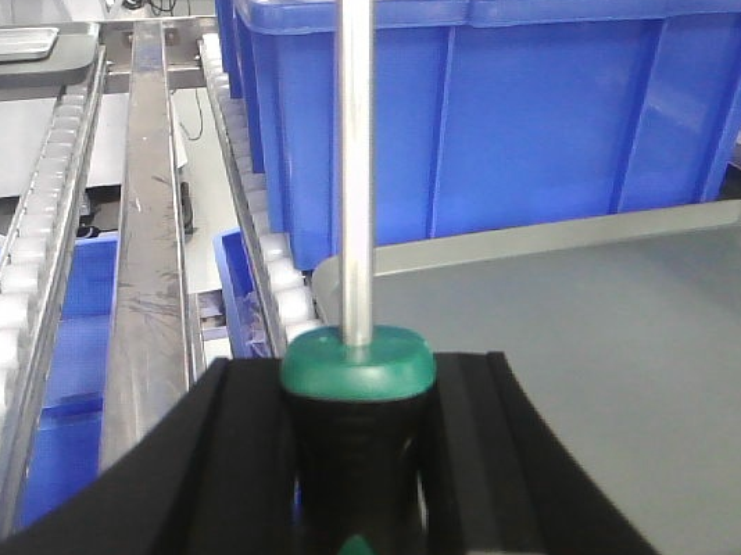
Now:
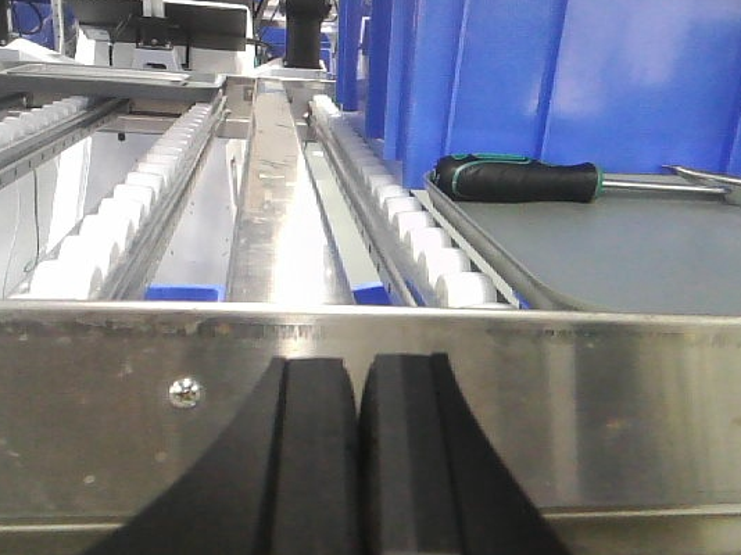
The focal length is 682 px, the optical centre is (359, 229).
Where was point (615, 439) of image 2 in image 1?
out of view
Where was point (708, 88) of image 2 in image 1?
[596, 134]
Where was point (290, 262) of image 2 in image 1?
hidden
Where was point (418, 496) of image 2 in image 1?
on the gripper
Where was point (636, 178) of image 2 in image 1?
[528, 231]
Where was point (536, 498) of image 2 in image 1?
out of view
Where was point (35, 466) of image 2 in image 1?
out of view
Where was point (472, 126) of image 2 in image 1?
hidden
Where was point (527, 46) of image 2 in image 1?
[409, 123]
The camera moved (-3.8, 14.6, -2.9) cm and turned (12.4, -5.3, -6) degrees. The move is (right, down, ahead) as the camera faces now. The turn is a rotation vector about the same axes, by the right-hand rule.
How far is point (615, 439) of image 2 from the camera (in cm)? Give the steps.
Match in image 1: out of view, so can't triangulate
Depth ≈ 19.9 cm
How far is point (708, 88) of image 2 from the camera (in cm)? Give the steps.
Match in image 1: (596, 134)
Lens distortion: small
Corrected for the turn = (596, 134) rotated by (-12.4, 5.3, 6) degrees = (670, 311)
Parallax in y = 311 − 88 = 223 px
Pixels from centre = 311 − 229 = 82 px
Depth = (focal length × move down − pixels from centre × move ahead) / parallax = (682 × 14.6 − 82 × (-2.9)) / 223 = (9957.2 − (-237.8)) / 223 = 10195 / 223 = 45.7 cm
